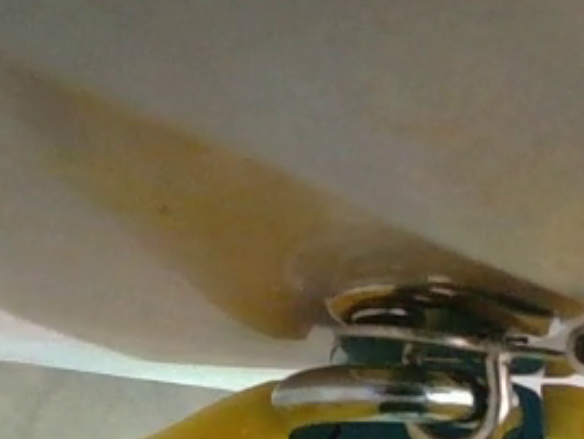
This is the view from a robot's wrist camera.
[INFO] camera-to-spot at pixel (46,427) distance (meters): 0.159
[INFO] camera range to the spot at pixel (424,357) (meters): 0.082
[INFO] depth to the spot at pixel (396,350) (meters): 0.083
